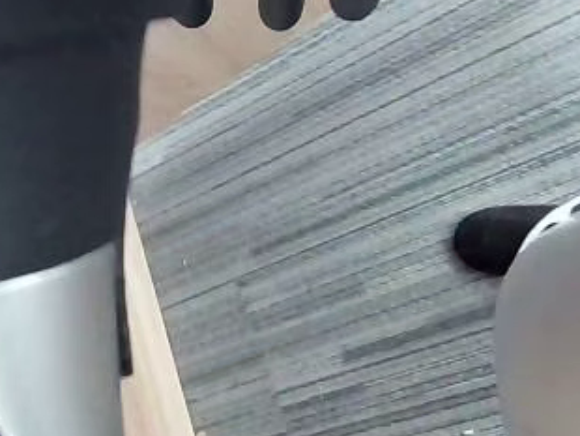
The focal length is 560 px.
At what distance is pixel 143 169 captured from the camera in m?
0.77

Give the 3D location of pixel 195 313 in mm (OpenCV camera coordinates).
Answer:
(-123, 122, 729)

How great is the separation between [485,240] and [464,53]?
20.5cm

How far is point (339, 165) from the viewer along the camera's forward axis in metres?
0.68

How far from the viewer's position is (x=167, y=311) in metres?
0.74

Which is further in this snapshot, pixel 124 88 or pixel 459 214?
pixel 459 214

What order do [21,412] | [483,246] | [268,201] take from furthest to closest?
[268,201] → [483,246] → [21,412]

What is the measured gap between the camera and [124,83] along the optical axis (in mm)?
62

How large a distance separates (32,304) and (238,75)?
2.275 ft

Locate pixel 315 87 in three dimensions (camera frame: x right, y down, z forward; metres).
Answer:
(0.030, -0.161, 0.689)

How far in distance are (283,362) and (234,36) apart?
38.5 cm

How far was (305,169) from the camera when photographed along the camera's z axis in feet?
2.26

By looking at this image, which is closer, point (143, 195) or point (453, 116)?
point (453, 116)

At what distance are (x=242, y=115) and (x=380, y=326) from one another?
30.2 cm

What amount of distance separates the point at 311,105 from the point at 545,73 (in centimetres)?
24.5

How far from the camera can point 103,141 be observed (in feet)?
0.20

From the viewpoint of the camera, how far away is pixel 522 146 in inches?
24.15

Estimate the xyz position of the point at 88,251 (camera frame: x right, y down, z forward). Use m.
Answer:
(-0.024, 0.004, 0.064)

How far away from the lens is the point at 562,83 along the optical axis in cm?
60.3

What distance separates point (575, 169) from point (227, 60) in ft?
1.27

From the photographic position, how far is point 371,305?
657mm

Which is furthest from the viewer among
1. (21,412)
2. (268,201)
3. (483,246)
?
(268,201)

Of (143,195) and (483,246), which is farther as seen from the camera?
(143,195)
